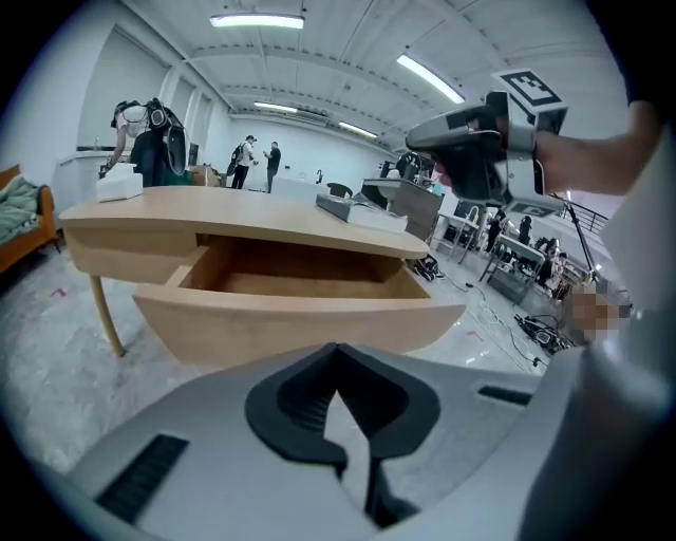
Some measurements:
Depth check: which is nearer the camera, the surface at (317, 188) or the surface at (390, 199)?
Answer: the surface at (390, 199)
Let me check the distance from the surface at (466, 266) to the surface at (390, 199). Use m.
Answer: 2.36 meters
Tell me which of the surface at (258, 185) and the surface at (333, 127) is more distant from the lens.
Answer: the surface at (258, 185)
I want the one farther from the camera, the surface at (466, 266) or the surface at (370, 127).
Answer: the surface at (370, 127)
